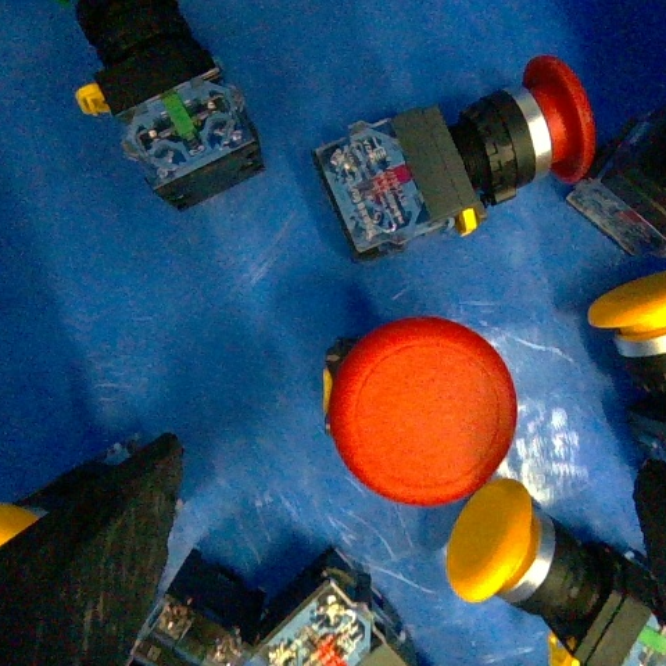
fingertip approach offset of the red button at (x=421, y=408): 0.3 in.
